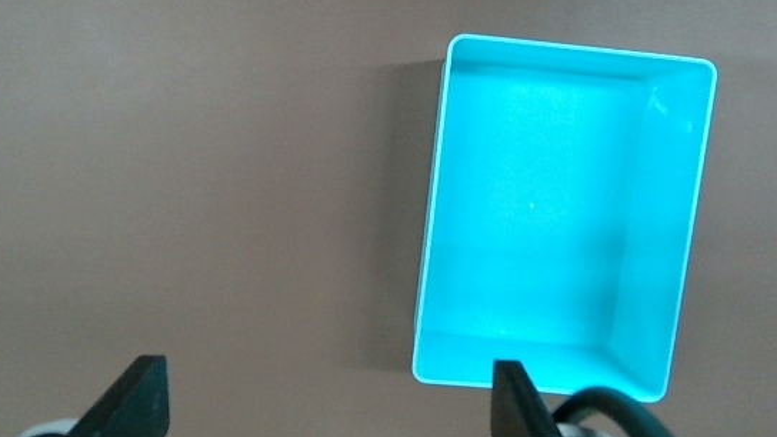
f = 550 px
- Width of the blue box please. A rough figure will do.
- 25 cm.
